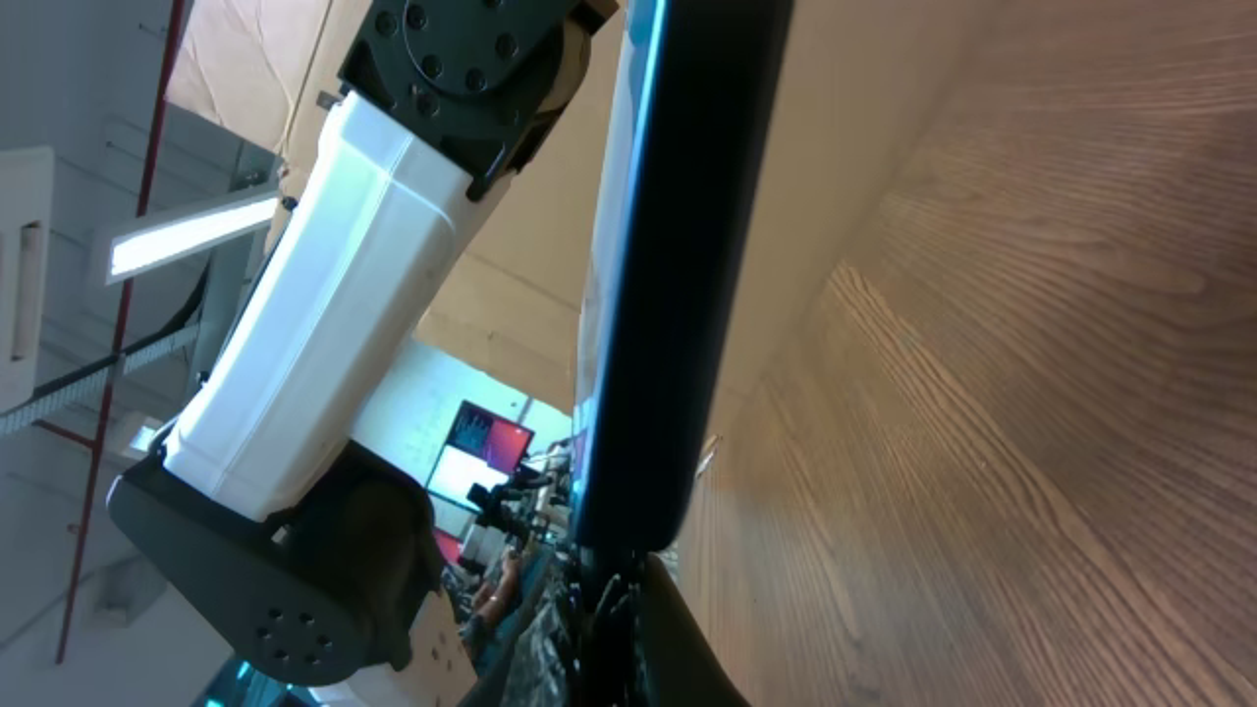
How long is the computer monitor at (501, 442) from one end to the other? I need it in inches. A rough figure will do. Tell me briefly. Maybe 18in.
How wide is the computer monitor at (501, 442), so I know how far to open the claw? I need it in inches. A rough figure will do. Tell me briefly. My estimate is 11in.
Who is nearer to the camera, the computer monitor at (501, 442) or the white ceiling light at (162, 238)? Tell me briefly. The white ceiling light is nearer the lens.
